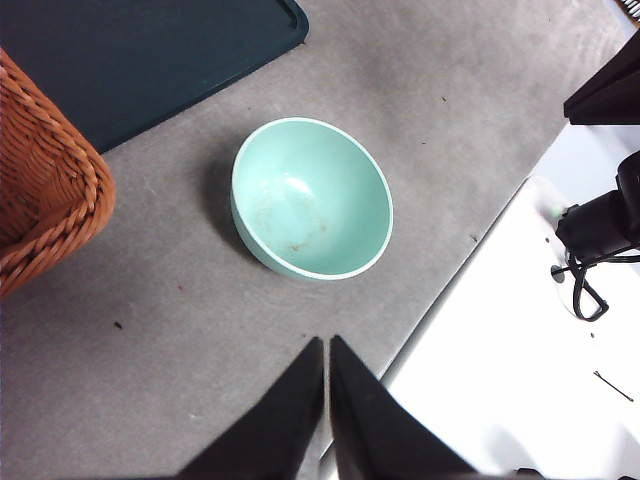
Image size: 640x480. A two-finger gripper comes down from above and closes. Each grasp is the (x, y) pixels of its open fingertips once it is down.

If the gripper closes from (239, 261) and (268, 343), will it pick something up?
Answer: No

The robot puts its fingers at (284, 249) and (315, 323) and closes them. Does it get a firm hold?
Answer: Yes

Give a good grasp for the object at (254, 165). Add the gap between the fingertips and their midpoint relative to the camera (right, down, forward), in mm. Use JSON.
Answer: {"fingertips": [[191, 219], [266, 221]], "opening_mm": 52, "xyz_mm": [-66, -14, 311]}

